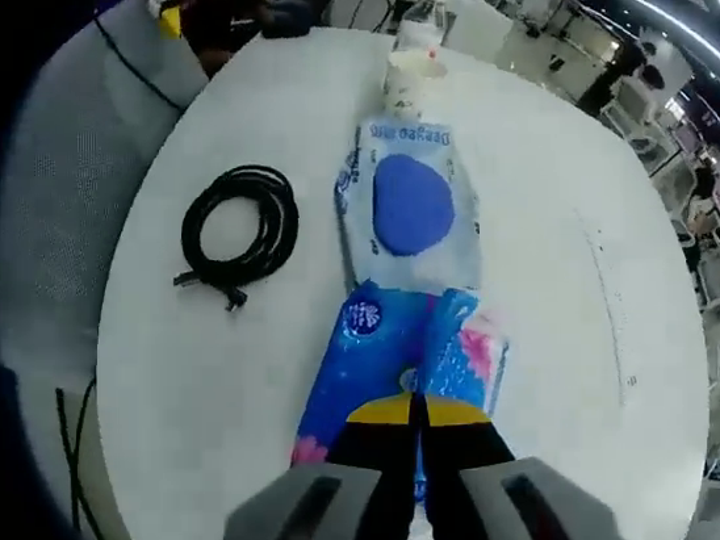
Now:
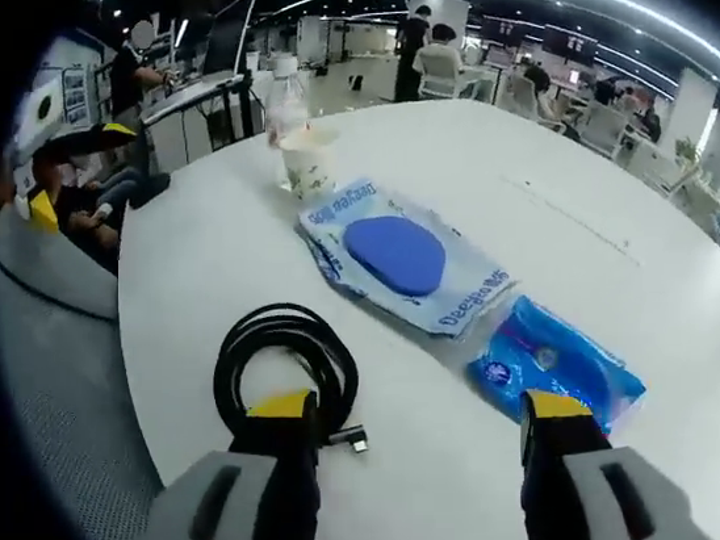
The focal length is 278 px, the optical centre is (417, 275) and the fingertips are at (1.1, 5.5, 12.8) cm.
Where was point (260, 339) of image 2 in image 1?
[248, 189]
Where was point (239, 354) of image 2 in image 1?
[226, 189]
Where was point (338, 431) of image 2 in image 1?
[235, 288]
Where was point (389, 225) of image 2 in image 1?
[428, 179]
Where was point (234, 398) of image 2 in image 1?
[198, 221]
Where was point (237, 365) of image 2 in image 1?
[217, 196]
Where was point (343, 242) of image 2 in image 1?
[378, 164]
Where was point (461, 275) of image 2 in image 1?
[440, 263]
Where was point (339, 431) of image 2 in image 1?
[235, 288]
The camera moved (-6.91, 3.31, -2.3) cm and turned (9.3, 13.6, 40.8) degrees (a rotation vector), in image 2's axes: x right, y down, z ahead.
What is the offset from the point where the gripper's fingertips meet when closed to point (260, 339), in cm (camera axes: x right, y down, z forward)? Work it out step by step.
In image 1: (248, 189)
Lens distortion: too large to triangulate
Estimated depth ≈ 18.2 cm
Right of the camera ≈ -11.9 cm
Down from the camera ≈ 4.9 cm
Offset = (right, down, depth) - fingertips = (-11.9, 4.9, 18.2) - (1.1, 5.5, 12.8) = (-13.0, -0.6, 5.4) cm
Would closing now pinch that exact spot? no
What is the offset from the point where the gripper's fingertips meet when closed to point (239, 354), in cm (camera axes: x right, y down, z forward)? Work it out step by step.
In image 1: (226, 189)
Lens distortion: too large to triangulate
Estimated depth ≈ 17.1 cm
Right of the camera ≈ -13.4 cm
Down from the camera ≈ 5.9 cm
Offset = (right, down, depth) - fingertips = (-13.4, 5.9, 17.1) - (1.1, 5.5, 12.8) = (-14.5, 0.4, 4.3) cm
Would closing now pinch that exact spot? no
